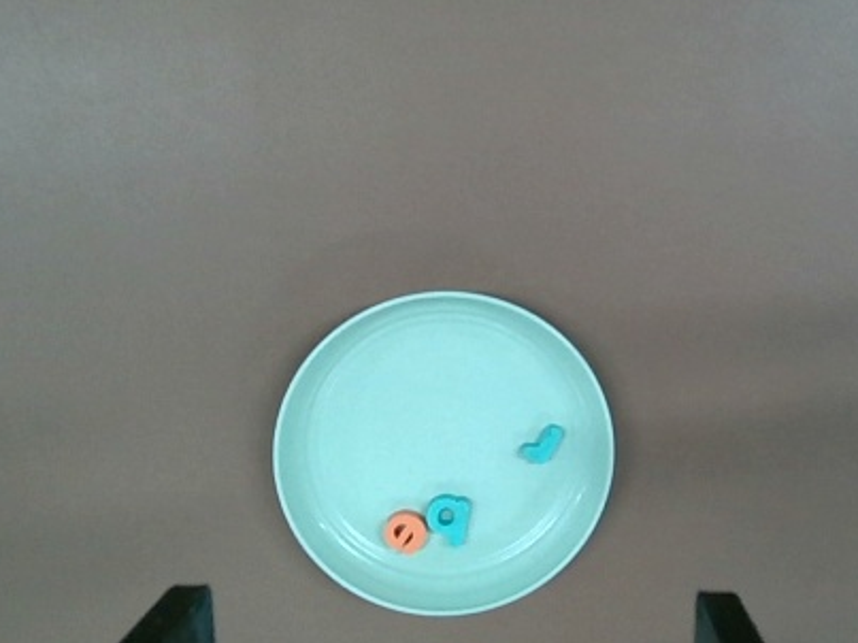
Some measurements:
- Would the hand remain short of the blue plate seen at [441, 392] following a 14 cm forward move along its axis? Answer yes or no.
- Yes
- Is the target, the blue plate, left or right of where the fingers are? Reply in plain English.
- Left, judging by the image.
